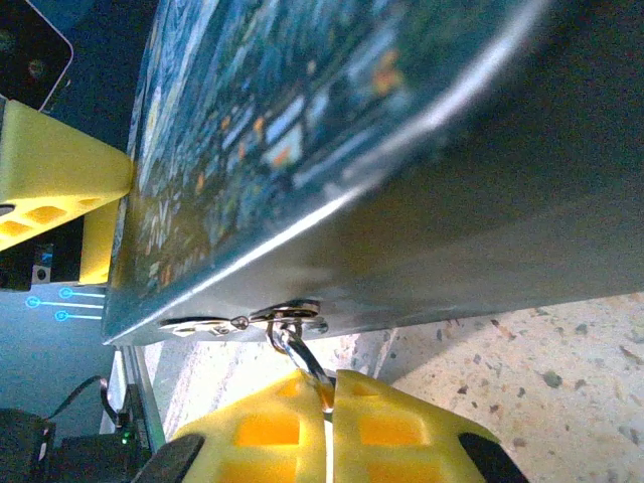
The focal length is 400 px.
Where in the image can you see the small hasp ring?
(289, 315)

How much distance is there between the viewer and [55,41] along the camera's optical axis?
0.192m

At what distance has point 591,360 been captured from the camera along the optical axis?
7.6 centimetres

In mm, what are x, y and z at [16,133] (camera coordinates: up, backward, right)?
(35, -121, -95)

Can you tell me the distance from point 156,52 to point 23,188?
6.0 cm

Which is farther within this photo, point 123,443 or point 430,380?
point 123,443

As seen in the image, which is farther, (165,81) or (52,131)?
(52,131)

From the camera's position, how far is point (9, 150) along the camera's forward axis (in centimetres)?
11.9

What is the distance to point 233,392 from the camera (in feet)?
0.720

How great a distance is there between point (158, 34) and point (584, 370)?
15.6 cm

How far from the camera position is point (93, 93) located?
0.565 metres

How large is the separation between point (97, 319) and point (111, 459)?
342 millimetres

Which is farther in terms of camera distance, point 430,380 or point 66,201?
point 66,201

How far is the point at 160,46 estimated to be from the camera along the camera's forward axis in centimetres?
12.6

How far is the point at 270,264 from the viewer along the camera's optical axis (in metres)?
0.049

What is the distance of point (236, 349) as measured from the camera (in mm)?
225

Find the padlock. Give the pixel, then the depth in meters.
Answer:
(298, 347), 0.088 meters

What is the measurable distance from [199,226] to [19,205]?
0.317ft

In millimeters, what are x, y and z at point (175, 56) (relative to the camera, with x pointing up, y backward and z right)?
(46, -96, -36)
